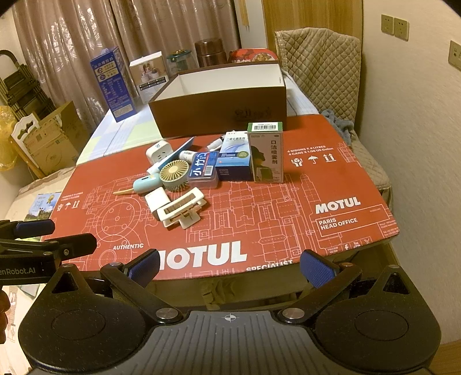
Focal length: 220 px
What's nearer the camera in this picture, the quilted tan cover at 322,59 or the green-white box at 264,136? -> The green-white box
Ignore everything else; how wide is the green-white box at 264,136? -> Roughly 2.1 inches
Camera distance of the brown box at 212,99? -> Roughly 18.1 inches
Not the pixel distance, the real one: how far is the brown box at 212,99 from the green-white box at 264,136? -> Roughly 8.4 inches
